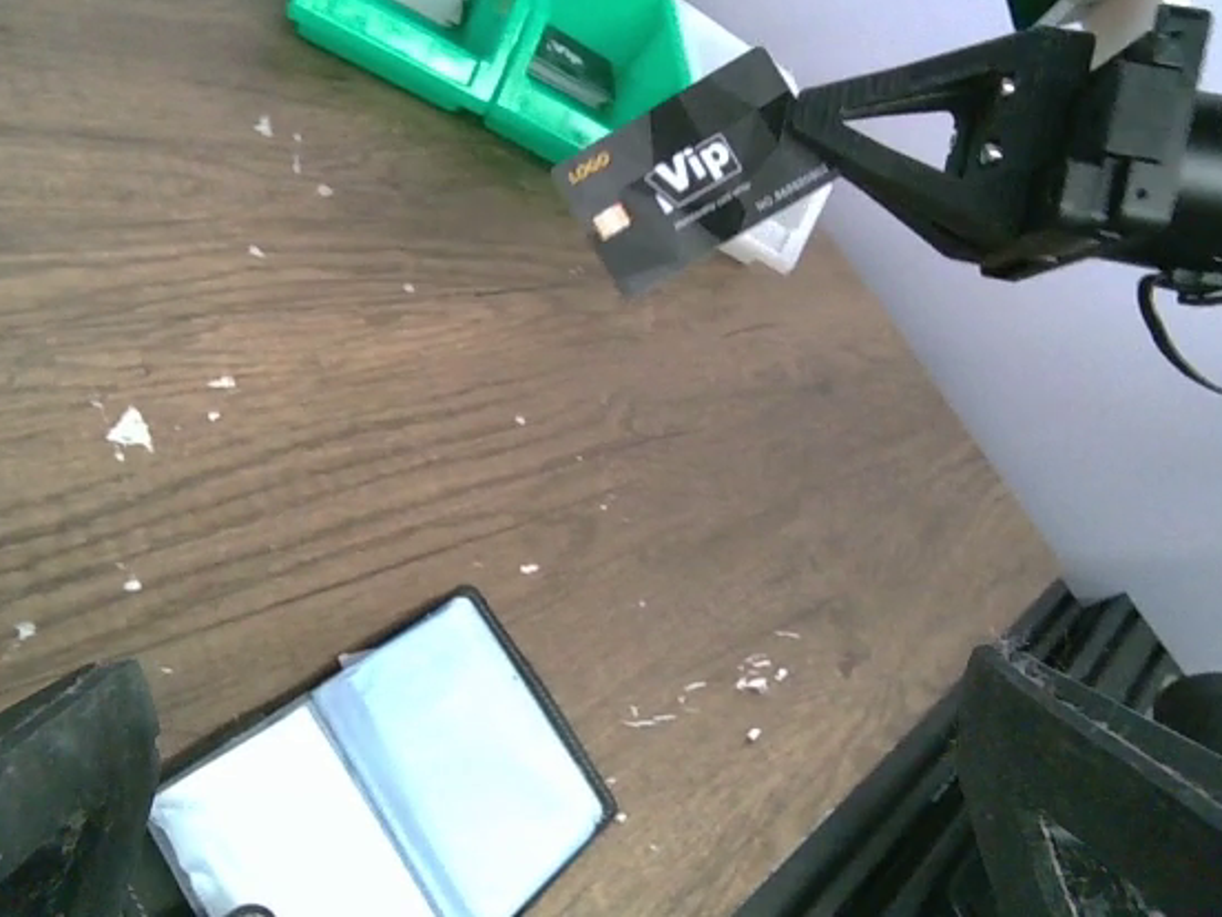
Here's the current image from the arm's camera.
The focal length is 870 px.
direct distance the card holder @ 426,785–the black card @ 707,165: 22.8 cm.
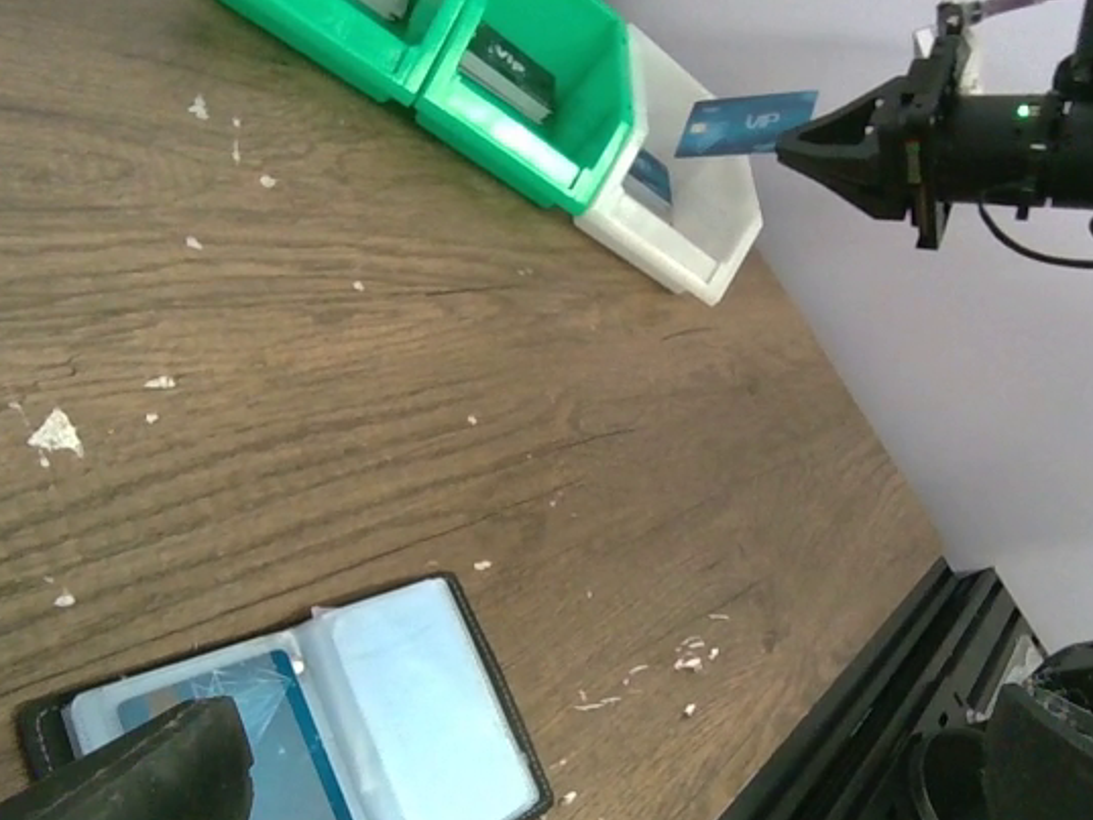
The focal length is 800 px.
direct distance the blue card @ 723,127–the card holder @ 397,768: 42.5 cm.
